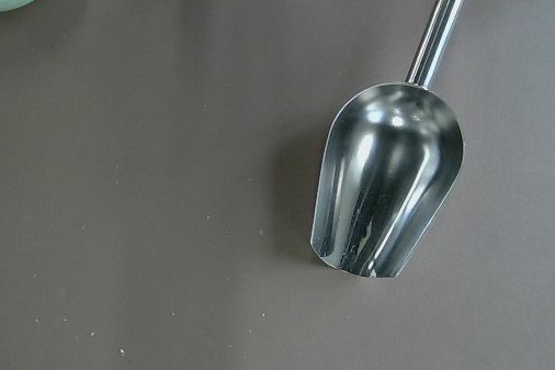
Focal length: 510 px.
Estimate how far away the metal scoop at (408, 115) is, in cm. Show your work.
True size ~ 7.9 cm
Edge pixels: (358, 94), (462, 139)
Apparent size = sqrt((462 - 358)**2 + (139 - 94)**2) = 113 px
Distance = focal length * true size / apparent size = 510 * 7.9 / 113 = 35.7 cm
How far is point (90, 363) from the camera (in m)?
0.391
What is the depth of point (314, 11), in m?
0.405
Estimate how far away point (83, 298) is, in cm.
39.5
